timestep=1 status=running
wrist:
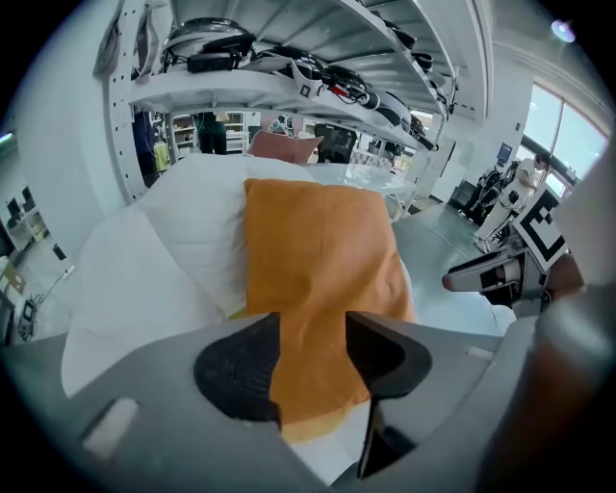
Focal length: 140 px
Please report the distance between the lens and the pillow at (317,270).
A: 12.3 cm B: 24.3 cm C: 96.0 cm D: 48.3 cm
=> B
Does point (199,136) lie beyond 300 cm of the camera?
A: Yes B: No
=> B
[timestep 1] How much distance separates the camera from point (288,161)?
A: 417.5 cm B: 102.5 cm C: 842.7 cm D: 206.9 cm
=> B
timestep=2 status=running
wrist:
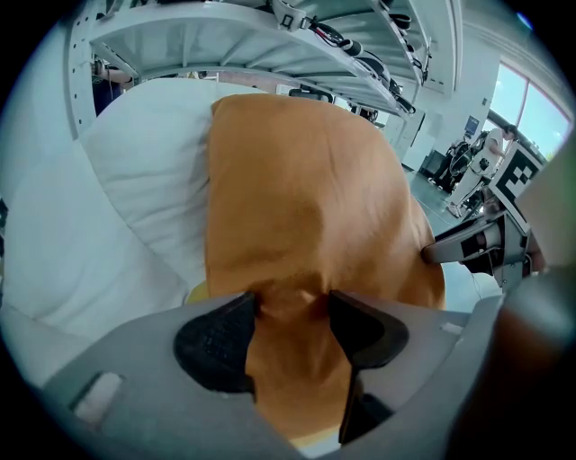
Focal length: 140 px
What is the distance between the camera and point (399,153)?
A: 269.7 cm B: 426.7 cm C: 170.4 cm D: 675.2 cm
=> A
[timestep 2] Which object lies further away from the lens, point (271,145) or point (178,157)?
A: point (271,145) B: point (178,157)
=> B
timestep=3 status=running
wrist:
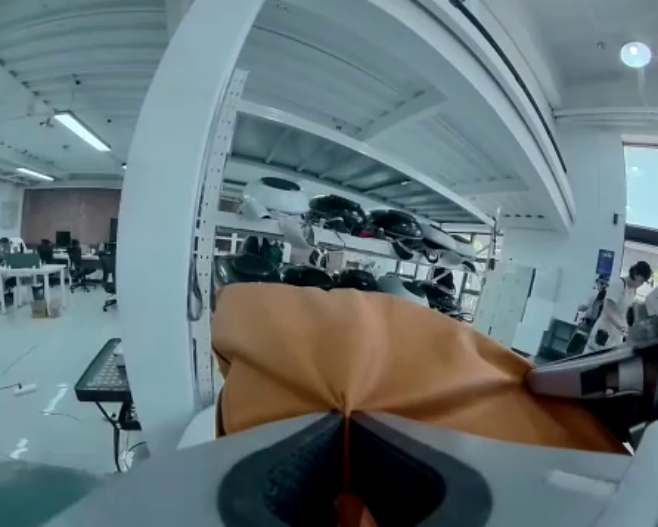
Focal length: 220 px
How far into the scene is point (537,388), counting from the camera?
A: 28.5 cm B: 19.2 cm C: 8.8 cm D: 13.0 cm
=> D
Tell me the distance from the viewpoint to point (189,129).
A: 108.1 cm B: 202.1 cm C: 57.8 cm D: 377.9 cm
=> C
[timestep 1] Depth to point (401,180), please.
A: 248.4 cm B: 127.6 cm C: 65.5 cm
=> B
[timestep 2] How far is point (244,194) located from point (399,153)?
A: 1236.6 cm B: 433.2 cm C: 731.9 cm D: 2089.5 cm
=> B
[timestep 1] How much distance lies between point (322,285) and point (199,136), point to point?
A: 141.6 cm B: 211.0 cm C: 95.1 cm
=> B
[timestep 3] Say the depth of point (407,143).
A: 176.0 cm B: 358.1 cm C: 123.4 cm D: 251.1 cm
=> D
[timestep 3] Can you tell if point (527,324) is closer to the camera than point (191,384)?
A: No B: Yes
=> A
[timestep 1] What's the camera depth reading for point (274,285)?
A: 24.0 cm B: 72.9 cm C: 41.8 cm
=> A
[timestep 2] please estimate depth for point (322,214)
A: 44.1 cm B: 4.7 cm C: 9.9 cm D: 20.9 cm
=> C
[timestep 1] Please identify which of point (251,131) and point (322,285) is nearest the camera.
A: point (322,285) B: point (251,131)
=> A
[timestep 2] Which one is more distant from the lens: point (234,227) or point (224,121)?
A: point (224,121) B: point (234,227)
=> A
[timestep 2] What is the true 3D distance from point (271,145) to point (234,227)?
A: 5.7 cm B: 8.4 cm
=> B
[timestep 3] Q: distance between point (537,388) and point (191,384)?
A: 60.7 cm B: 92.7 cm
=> B
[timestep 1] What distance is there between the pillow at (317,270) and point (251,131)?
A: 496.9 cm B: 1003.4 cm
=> A
